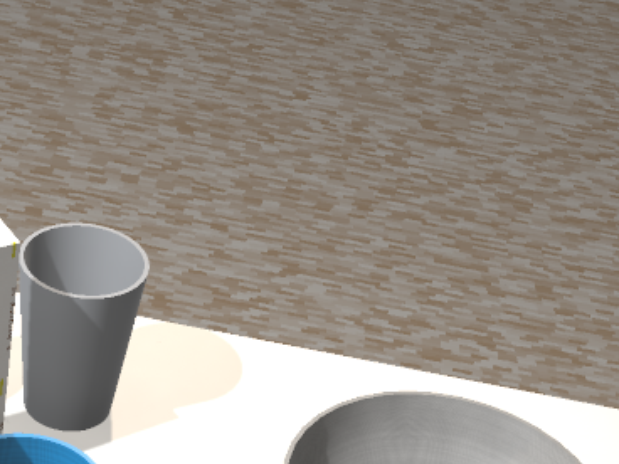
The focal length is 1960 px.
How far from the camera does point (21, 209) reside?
2868 mm

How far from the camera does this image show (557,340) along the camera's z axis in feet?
9.220

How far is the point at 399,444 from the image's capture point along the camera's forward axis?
1218mm

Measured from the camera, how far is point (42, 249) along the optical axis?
1.221m

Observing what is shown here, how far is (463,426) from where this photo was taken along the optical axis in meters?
1.220

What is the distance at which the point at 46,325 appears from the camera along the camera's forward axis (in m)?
1.184

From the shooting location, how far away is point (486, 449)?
1.218 m
